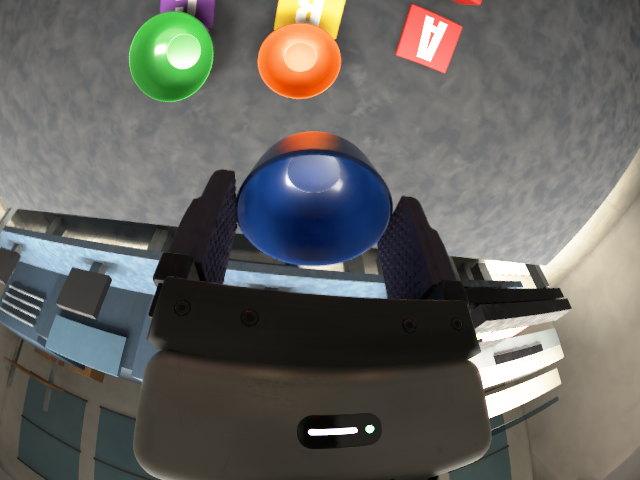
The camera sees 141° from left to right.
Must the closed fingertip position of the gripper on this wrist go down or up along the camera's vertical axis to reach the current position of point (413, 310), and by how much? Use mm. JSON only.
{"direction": "down", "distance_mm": 35}

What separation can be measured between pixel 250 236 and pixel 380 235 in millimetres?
71

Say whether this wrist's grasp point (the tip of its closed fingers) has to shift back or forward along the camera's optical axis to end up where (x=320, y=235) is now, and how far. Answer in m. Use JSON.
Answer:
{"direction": "forward", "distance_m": 0.038}

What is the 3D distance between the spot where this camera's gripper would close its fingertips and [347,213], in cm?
4.1

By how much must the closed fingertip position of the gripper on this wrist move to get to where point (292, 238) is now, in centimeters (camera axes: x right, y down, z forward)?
(-1.5, 1.4, 3.3)

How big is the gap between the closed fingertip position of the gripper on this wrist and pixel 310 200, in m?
0.04

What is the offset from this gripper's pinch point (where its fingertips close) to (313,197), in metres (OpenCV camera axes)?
(-0.002, -0.014, 0.041)

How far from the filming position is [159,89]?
1.063 ft

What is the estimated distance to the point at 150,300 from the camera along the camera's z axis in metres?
1.68

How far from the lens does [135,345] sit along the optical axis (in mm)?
1419

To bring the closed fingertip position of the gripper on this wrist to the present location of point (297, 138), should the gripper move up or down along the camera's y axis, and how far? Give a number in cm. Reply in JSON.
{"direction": "up", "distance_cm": 3.3}

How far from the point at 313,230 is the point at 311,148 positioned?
0.250 feet

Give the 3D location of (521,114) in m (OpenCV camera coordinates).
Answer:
(0.437, -0.272, 0.397)

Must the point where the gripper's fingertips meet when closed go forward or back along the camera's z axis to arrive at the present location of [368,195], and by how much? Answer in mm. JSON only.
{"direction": "forward", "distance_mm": 20}

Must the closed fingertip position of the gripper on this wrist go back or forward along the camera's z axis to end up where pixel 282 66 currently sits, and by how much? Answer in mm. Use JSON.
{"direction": "forward", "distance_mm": 220}

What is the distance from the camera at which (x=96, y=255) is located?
121.0 cm

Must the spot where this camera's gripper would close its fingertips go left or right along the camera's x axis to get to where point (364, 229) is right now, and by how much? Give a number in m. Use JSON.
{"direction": "right", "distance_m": 0.029}

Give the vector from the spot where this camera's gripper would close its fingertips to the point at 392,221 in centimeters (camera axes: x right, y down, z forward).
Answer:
(4.0, 0.5, 0.1)

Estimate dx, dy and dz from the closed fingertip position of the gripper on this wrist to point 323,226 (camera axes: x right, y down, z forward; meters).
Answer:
(0.005, 0.006, 0.041)
